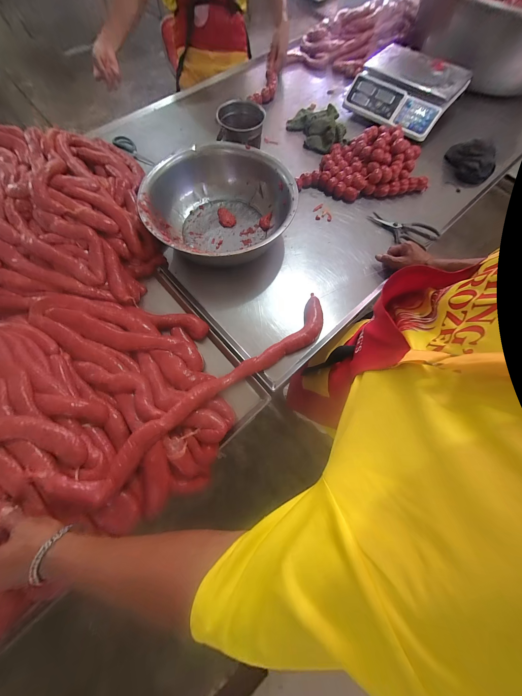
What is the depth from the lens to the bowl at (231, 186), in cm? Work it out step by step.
Edges: (137, 203), (298, 203)
Actual size parallel to the image plane ≈ 43.3 cm
Size in pixels = 298 − 137 = 161 px
Focal length ≈ 220 px
Distance = focal length × actual size ÷ size in pixels = 220 × 43.3 ÷ 161 = 59.2 cm
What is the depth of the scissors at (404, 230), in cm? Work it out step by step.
Edges: (368, 219), (440, 235)
Actual size parallel to the image plane ≈ 21.9 cm
Size in pixels = √((440 − 368)² + (235 − 219)²) = 74 px
Distance = focal length × actual size ÷ size in pixels = 220 × 21.9 ÷ 74 = 65.1 cm
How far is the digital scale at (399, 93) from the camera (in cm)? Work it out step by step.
Edges: (363, 65), (451, 104)
Actual size parallel to the image plane ≈ 34.1 cm
Size in pixels = √((451 − 363)² + (104 − 65)²) = 96 px
Distance = focal length × actual size ÷ size in pixels = 220 × 34.1 ÷ 96 = 78.1 cm
